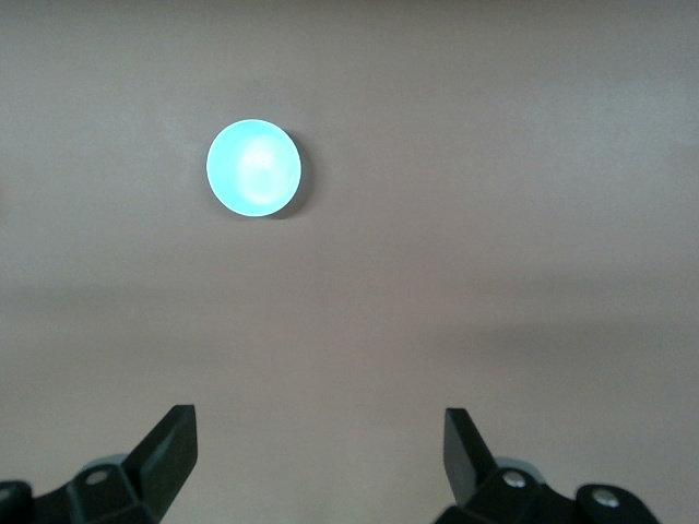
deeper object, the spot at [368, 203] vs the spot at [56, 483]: spot at [56, 483]
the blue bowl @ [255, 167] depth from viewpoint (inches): 22
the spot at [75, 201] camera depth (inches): 23
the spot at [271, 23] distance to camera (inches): 21
